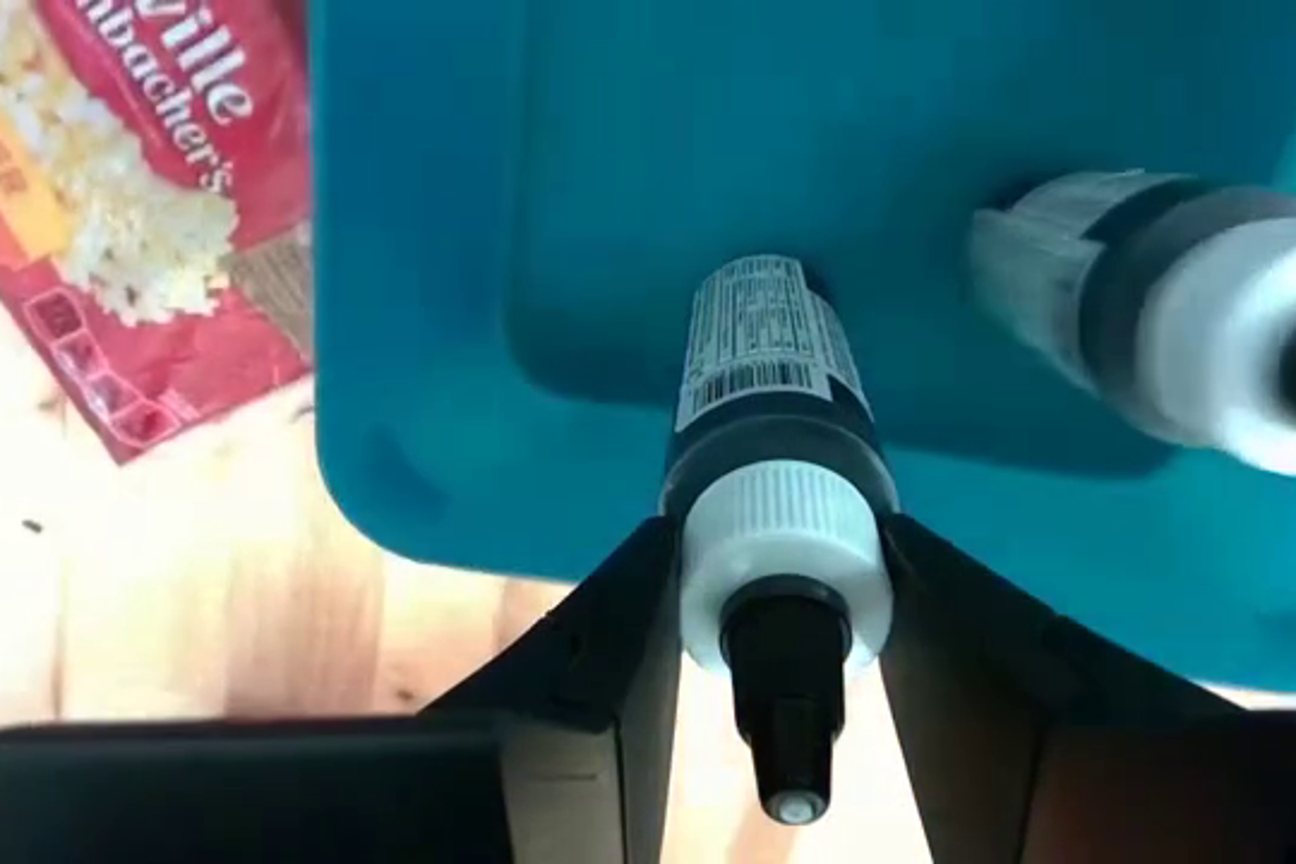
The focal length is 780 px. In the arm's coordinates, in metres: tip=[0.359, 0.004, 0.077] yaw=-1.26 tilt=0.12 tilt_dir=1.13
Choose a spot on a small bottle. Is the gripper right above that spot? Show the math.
Small bottle: pixel (766, 481)
Where the gripper would land: (794, 557)
Gap right in the picture ≈ -0.004 m
Gap up in the picture ≈ 0.016 m
Picture right, in the arm's axes = (cos(yaw), sin(yaw)) = (cos(-1.26), sin(-1.26)) = (0.306, -0.952)
Picture up, in the arm's axes = (-sin(yaw), cos(yaw)) = (0.952, 0.306)
Move = gap right × picture right + gap up × picture up = -0.004 × (0.306, -0.952) + 0.016 × (0.952, 0.306) = (0.014, 0.009) m
New position = tip + move = (0.359, 0.004) + (0.014, 0.009) = (0.373, 0.013) m
Distance to move = √(0.014² + 0.009²) = 0.017 m
Lined up (within 0.02 m)? 0.017 < 0.02, so yes
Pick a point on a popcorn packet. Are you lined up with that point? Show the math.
Popcorn packet: pixel (150, 195)
Where the gripper would land: (794, 557)
Gap right in the picture ≈ -0.138 m
Gap up in the picture ≈ 0.051 m
Picture right, in the arm's axes = (cos(yaw), sin(yaw)) = (cos(-1.26), sin(-1.26)) = (0.306, -0.952)
Picture up, in the arm's axes = (-sin(yaw), cos(yaw)) = (0.952, 0.306)
Move = gap right × picture right + gap up × picture up = -0.138 × (0.306, -0.952) + 0.051 × (0.952, 0.306) = (0.006, 0.147) m
New position = tip + move = (0.359, 0.004) + (0.006, 0.147) = (0.365, 0.151) m
Distance to move = √(0.006² + 0.147²) = 0.147 m
Lined up (within 0.02 m)? 0.147 ≥ 0.02, so no
